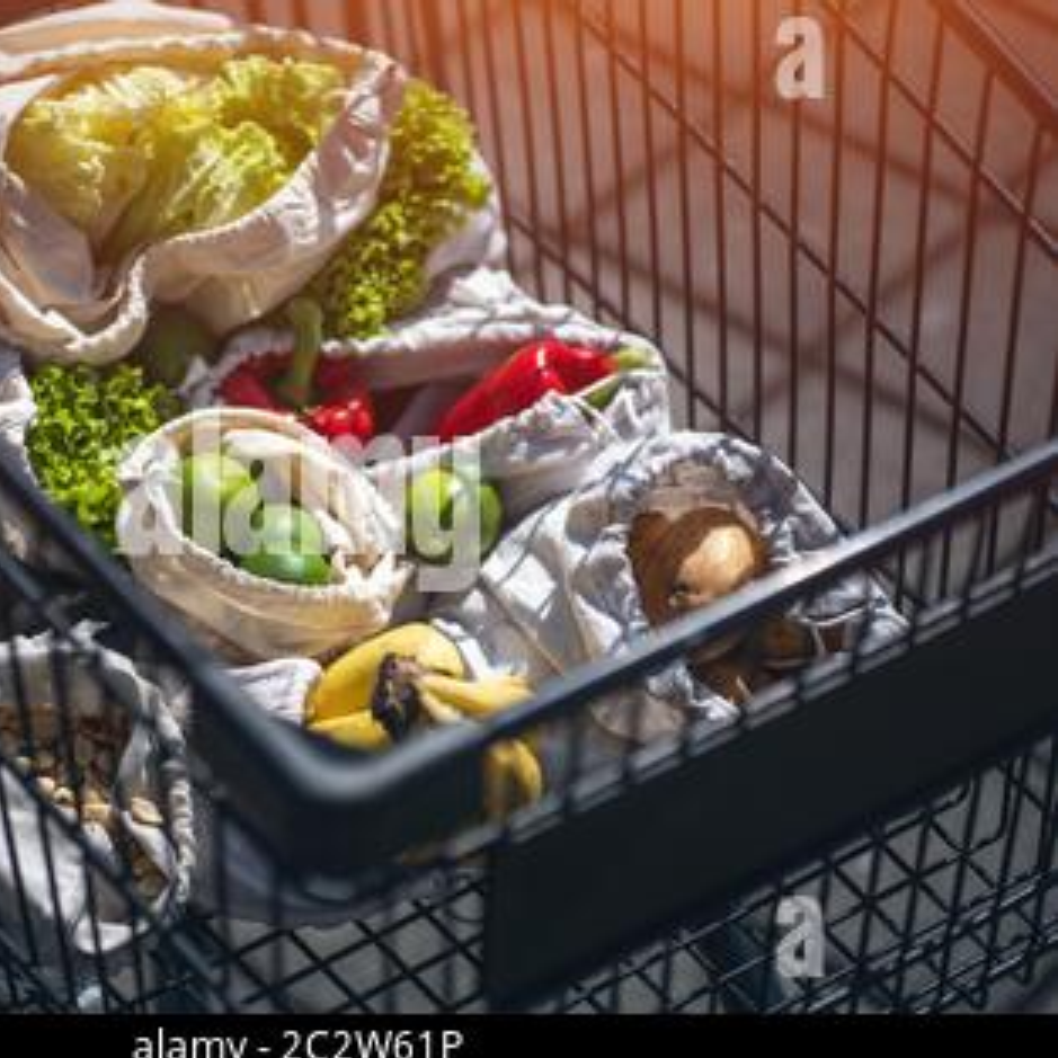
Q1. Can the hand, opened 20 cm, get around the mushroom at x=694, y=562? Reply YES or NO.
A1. YES

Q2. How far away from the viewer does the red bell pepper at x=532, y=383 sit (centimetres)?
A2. roughly 236.6 cm

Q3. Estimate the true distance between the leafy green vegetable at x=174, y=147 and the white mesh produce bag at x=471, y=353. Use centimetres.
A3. roughly 20.0 cm

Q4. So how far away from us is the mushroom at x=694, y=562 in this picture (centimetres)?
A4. roughly 224.2 cm

